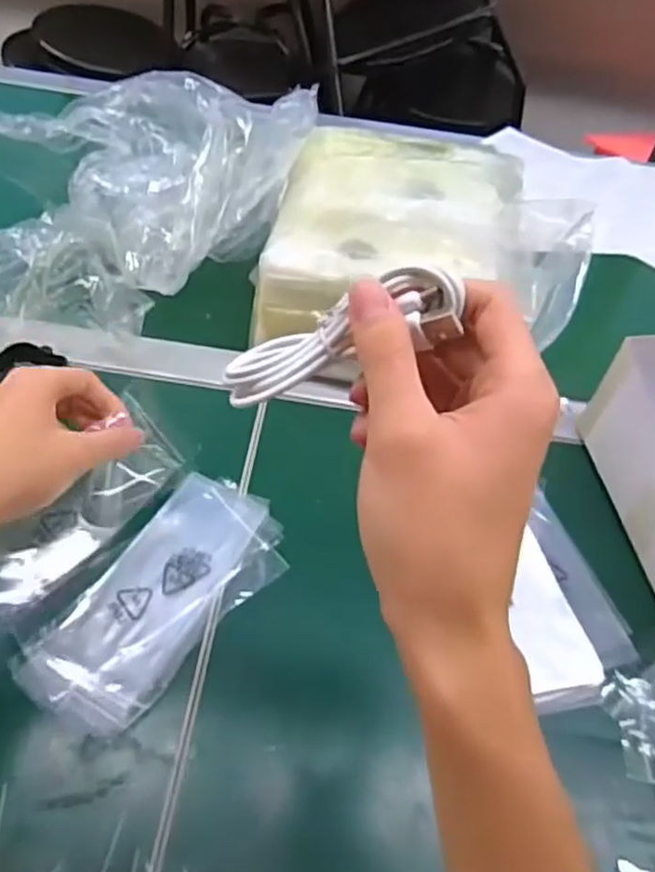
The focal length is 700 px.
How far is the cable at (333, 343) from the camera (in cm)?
26.4
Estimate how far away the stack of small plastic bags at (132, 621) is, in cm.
42.8
